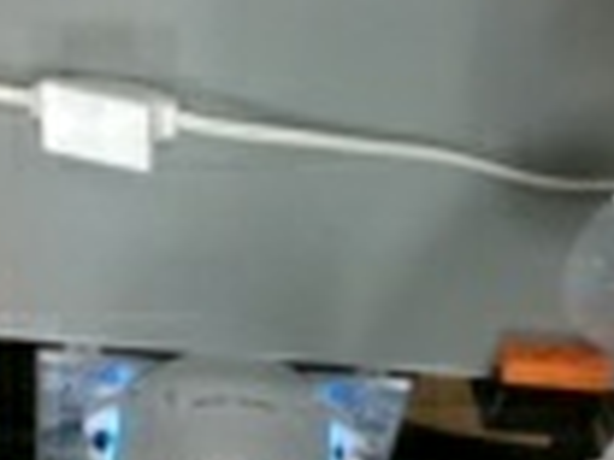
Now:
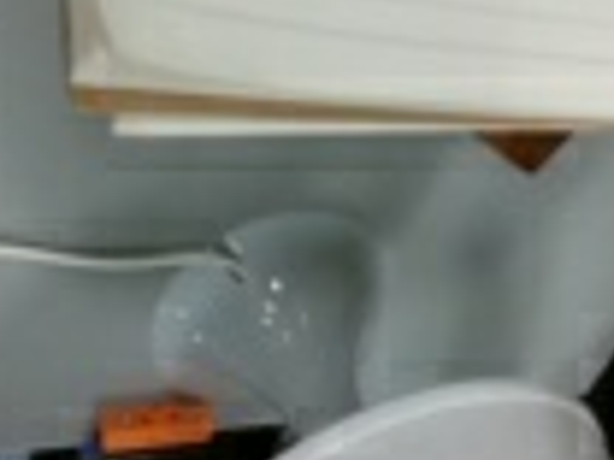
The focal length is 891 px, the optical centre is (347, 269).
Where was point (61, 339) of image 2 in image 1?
[484, 259]
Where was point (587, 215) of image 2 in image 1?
out of view
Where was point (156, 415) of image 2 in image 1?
[556, 355]
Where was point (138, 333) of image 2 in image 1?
[553, 264]
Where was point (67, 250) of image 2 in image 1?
[507, 166]
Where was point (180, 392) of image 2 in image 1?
[580, 338]
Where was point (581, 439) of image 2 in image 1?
out of view
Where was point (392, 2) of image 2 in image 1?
out of view
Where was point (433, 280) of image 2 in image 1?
out of view
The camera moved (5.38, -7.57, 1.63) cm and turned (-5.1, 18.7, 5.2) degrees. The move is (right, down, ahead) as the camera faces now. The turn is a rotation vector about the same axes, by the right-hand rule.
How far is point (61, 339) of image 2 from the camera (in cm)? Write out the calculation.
Same point in image 1: (484, 259)
Lens distortion: small
With the camera's turn undone = (484, 259) rotated by (5.1, -18.7, -5.2) degrees = (186, 179)
Disparity in y = 179 − 339 = -160 px
Pixels from centre = 179 − 269 = -90 px
Depth = (focal length × move down − pixels from centre × move ahead) / disparity = (891 × (-7.57) − (-90) × 1.63) / (-160) = (-6744.87 − (-146.7)) / (-160) = -6598.17 / (-160) = 41.2 cm
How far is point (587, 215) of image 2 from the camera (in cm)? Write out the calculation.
Same point in image 1: out of view, so can't triangulate
Depth by eye ≈ 50.9 cm
